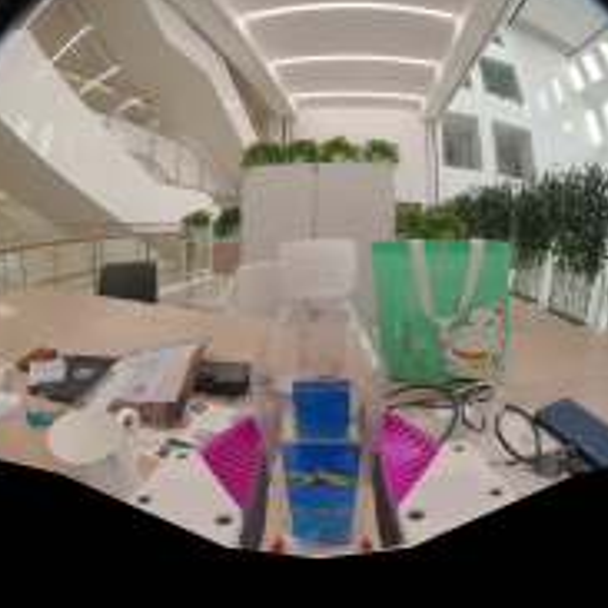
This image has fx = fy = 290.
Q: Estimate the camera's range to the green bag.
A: The depth is 0.43 metres.
